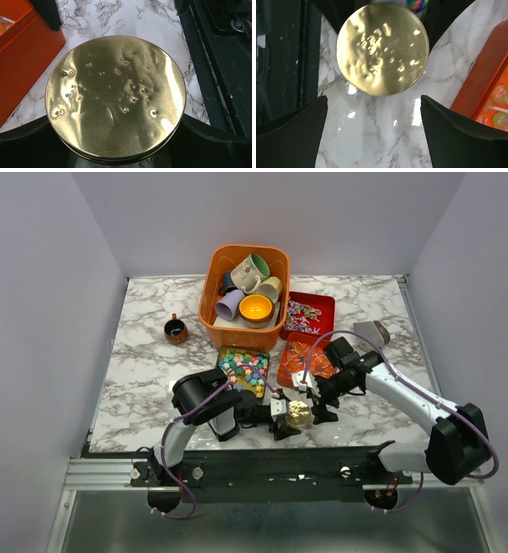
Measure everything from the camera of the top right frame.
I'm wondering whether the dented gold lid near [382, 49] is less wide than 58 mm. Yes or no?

No

